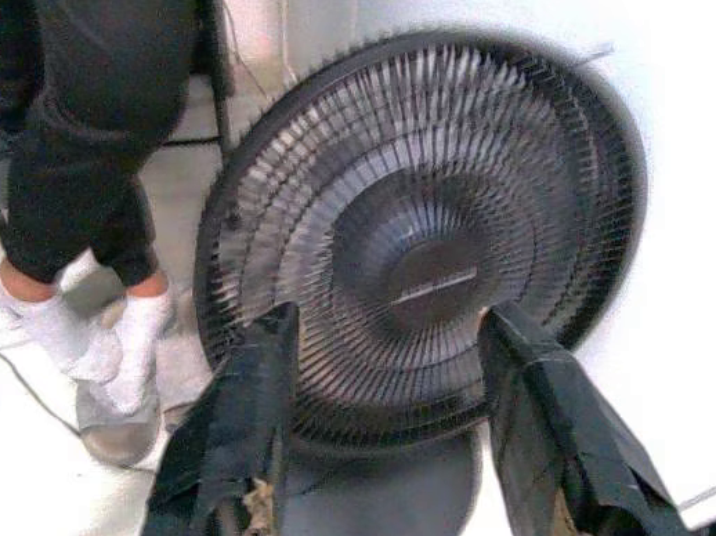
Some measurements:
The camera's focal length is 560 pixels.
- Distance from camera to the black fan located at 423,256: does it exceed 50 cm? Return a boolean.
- false
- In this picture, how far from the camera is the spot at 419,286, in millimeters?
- Estimated at 390 mm.
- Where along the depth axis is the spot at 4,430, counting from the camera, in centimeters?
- Around 75.7 cm.
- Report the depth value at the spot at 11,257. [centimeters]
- I'd estimate 67.4 cm.
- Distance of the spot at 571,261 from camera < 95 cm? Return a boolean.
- true
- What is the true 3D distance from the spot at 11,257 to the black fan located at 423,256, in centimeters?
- Roughly 55.5 cm in a straight line.
